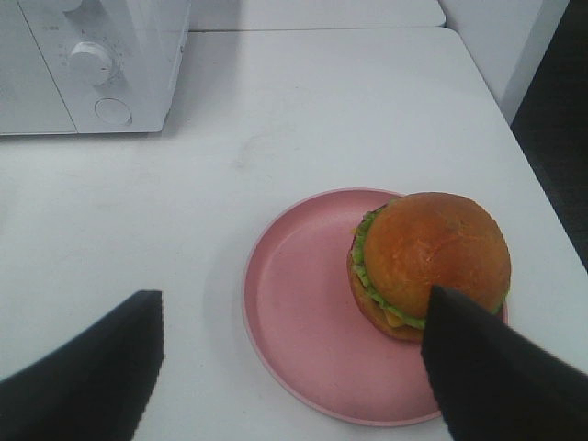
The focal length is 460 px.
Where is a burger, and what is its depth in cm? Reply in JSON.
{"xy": [424, 241], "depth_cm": 31.3}
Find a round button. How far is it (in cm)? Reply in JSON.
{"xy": [111, 110], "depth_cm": 48.4}
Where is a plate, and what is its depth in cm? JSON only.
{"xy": [358, 376], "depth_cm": 34.8}
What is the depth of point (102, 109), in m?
0.483
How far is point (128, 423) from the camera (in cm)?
9.7
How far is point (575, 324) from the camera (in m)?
0.381
